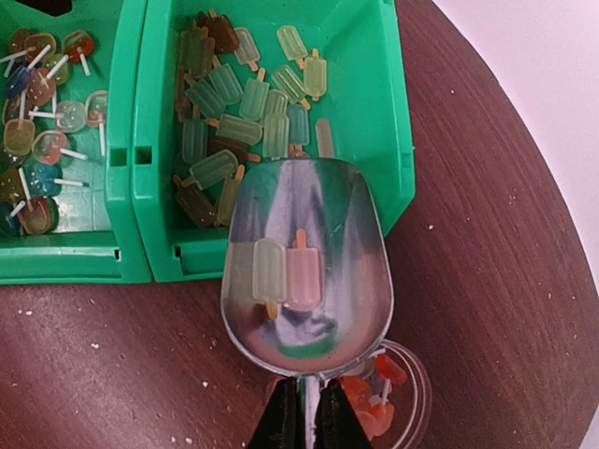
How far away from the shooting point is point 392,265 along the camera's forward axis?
9.32 inches

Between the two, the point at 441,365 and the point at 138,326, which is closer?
the point at 138,326

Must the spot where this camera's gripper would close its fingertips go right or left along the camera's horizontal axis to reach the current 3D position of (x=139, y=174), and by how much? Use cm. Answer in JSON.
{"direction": "left", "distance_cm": 6.3}

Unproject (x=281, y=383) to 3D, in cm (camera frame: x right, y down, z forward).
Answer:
(-0.7, 4.7, 8.5)

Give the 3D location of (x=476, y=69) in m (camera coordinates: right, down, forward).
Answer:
(0.241, -0.213, 0.363)

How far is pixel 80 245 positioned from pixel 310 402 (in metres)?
0.130

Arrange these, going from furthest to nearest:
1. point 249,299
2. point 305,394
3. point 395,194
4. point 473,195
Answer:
point 473,195
point 395,194
point 249,299
point 305,394

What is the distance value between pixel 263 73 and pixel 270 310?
6.19 inches

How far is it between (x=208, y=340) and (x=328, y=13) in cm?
22.9

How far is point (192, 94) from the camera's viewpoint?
0.569 ft

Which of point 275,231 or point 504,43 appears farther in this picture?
point 504,43

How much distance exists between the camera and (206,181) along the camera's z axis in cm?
17.4

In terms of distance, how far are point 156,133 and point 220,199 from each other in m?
0.073

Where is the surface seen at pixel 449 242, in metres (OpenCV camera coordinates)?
(0.130, 0.018, 0.263)

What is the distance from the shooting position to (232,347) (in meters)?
0.184

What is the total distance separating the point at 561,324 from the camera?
314mm

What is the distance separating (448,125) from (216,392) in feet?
1.053

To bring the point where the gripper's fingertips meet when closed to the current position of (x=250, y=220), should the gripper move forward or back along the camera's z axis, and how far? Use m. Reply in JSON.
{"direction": "forward", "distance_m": 0.022}

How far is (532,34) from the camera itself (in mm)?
310

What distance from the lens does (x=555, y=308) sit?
1.029ft

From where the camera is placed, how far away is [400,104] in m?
0.145

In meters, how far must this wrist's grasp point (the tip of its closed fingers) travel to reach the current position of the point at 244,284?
0.041

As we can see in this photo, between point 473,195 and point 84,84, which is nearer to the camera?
point 84,84

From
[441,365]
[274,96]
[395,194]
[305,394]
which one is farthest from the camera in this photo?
[441,365]

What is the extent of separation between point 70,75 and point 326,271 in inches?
7.71

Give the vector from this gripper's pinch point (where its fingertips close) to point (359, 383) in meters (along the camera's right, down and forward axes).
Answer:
(0.032, 0.042, 0.080)

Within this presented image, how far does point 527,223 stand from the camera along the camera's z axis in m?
0.320
